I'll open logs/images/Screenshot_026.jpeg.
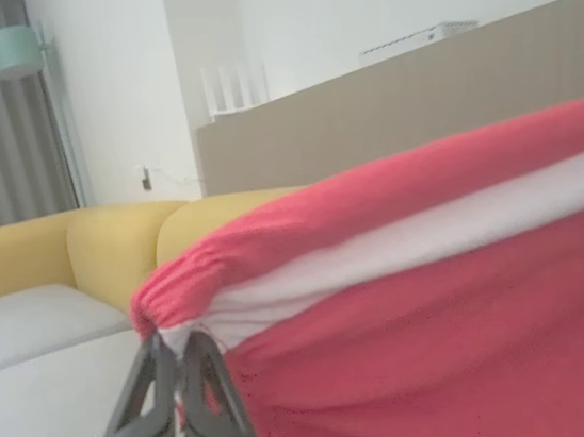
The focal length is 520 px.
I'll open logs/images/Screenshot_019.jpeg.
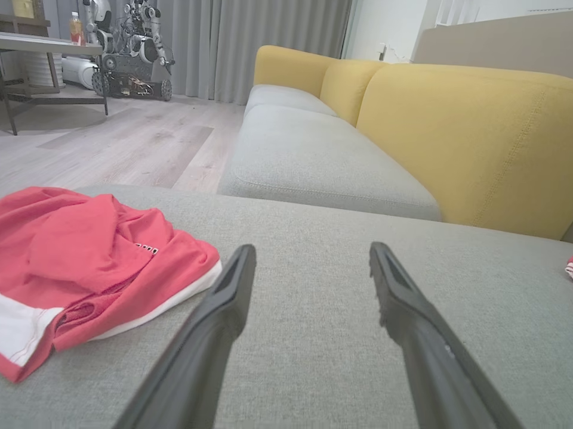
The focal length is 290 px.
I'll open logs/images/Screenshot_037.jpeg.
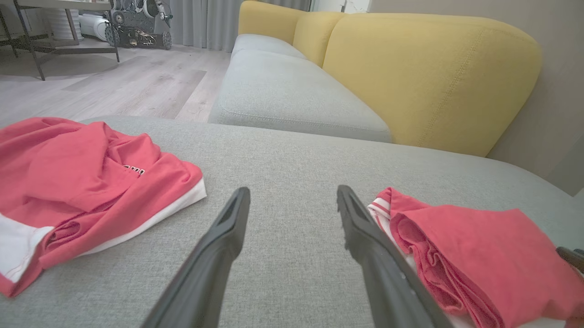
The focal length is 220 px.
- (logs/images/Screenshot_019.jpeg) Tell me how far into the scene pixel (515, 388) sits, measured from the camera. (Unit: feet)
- 0.7 feet.
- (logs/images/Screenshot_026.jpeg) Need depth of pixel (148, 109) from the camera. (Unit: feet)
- 6.7 feet.
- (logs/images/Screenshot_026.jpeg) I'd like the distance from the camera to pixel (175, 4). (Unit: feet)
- 5.8 feet.
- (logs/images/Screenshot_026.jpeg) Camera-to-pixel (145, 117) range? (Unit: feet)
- 6.8 feet.
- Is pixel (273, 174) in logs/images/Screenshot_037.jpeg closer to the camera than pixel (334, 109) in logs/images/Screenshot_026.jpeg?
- Yep.
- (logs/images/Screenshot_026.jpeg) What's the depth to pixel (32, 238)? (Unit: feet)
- 8.0 feet.
